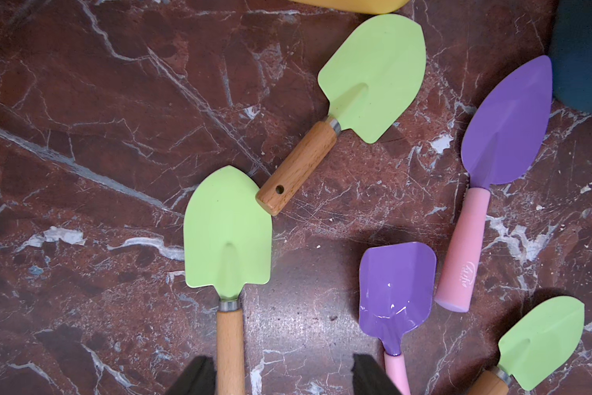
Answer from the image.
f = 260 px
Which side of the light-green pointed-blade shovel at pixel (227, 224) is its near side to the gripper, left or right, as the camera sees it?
right

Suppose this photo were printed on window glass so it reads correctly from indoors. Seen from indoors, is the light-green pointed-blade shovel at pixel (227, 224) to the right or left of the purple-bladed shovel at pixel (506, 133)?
left

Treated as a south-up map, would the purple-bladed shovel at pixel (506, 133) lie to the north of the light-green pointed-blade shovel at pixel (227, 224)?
no

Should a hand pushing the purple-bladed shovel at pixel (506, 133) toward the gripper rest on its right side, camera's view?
yes

